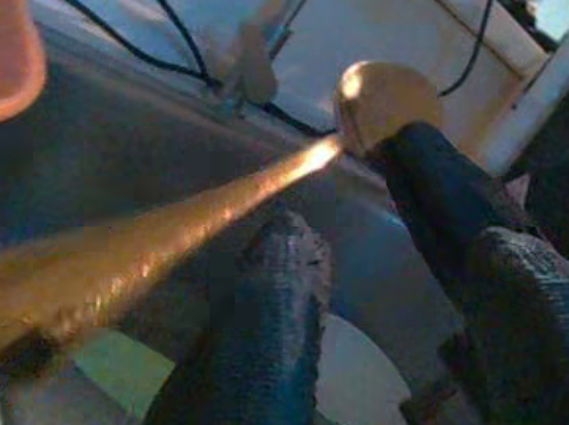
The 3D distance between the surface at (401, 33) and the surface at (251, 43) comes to 21.9 cm.
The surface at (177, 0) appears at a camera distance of 55.7 cm.
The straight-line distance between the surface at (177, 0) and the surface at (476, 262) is 51.3 cm.
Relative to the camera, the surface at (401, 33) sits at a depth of 66.1 cm.
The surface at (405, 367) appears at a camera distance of 61.7 cm.
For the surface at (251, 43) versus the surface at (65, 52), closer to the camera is the surface at (65, 52).
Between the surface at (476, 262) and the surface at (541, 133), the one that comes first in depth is the surface at (476, 262).
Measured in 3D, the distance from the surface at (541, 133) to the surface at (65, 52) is 48.2 cm.
